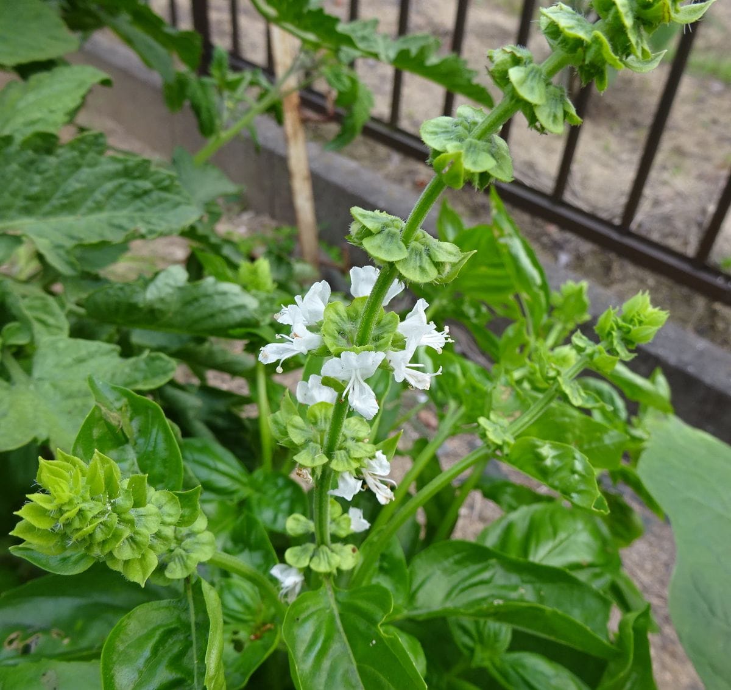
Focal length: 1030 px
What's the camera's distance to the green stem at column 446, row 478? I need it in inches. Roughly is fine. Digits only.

13

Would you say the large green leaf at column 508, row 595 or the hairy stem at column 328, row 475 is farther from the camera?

large green leaf

